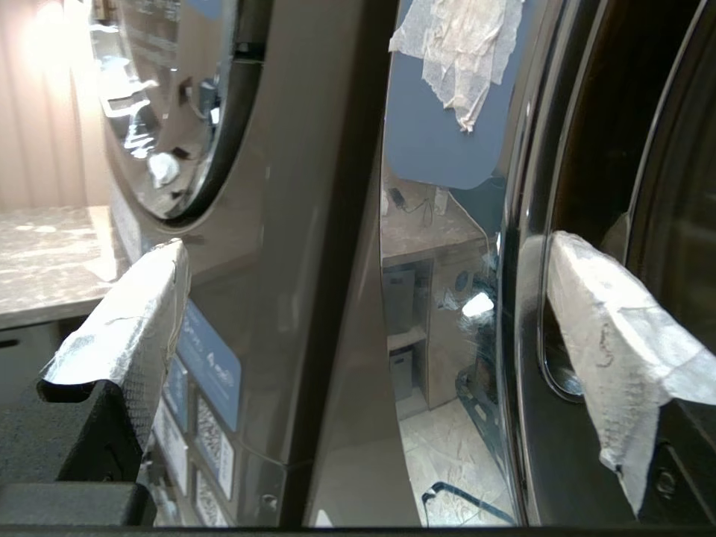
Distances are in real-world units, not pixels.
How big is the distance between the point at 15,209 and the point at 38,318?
45.2 cm

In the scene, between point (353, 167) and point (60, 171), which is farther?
point (60, 171)

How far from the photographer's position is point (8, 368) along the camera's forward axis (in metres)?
1.074

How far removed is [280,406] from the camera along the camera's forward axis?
418 mm

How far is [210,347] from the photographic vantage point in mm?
467

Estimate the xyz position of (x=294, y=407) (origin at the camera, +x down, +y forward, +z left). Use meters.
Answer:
(0.118, 0.415, 0.053)

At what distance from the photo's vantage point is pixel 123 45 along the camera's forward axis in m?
0.583

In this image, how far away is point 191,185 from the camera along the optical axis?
42.7 cm

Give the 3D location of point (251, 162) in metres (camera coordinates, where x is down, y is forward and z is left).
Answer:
(-0.076, 0.347, 0.076)

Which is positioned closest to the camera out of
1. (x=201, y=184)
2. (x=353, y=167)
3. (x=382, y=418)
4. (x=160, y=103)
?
(x=382, y=418)

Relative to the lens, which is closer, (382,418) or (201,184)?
(382,418)

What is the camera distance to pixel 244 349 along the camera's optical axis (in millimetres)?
412

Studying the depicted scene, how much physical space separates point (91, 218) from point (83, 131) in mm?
232

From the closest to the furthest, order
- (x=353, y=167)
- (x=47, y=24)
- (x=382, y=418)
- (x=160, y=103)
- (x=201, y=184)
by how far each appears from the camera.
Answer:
(x=382, y=418) → (x=353, y=167) → (x=201, y=184) → (x=160, y=103) → (x=47, y=24)

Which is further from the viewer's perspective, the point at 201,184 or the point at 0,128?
the point at 0,128

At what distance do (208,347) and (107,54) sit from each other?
1.388 feet

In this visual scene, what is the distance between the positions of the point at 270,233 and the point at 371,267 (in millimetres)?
132

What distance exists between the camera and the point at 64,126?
1230 mm

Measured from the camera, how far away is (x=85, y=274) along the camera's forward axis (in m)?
1.091

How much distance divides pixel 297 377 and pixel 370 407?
5.77 inches

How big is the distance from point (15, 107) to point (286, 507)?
1.209 meters

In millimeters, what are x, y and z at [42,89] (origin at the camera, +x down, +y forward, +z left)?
(-446, 1170, 785)

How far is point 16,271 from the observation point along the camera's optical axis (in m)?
1.051
